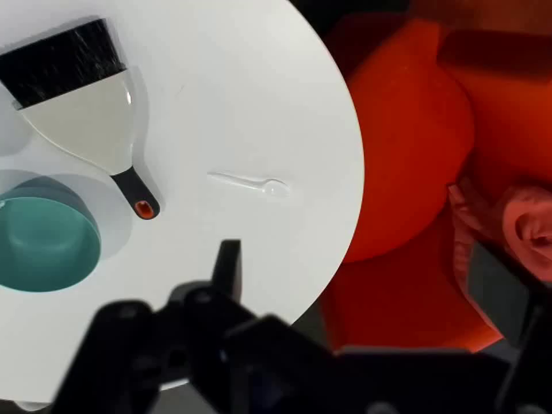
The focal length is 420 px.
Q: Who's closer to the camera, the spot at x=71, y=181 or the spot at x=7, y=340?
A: spot at x=71, y=181
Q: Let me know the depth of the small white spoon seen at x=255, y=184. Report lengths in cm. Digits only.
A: 70.1
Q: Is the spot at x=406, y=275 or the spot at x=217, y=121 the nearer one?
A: spot at x=217, y=121
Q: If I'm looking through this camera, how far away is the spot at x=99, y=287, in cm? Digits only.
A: 74.8
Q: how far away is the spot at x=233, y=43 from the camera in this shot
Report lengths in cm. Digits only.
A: 56.4
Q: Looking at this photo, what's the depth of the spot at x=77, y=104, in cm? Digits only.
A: 54.0
